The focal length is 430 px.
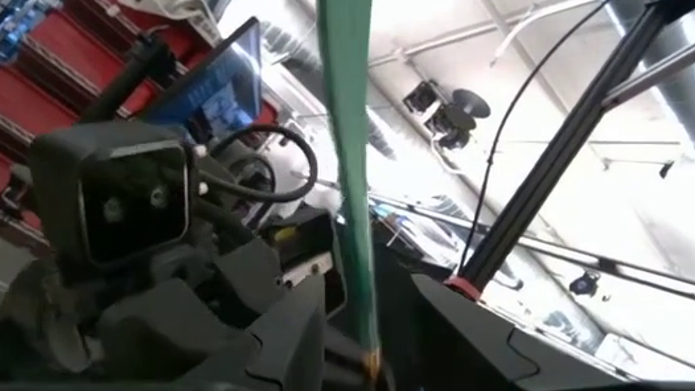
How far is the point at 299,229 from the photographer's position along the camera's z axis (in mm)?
217

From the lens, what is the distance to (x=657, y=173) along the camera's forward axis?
289.0 centimetres

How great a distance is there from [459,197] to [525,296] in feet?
4.189

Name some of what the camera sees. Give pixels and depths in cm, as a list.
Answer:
- handle (346,173): 9.6 cm

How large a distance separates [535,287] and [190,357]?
507.1 centimetres

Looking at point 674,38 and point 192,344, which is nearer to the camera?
point 192,344

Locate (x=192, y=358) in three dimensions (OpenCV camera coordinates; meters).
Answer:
(-0.045, 0.047, 0.119)

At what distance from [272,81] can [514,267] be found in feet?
10.435

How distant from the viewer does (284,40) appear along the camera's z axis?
388.7 cm

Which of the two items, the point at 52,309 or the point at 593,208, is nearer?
the point at 52,309

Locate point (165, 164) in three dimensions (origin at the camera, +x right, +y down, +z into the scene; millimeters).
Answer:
(-70, -12, 163)

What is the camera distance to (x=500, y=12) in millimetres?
2801

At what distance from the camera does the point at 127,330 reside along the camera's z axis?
121 millimetres

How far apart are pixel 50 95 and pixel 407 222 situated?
360.6cm

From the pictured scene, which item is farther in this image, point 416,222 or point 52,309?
point 416,222

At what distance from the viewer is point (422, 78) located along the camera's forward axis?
3934mm

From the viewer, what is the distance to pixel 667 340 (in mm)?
4178

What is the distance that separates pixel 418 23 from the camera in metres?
3.415
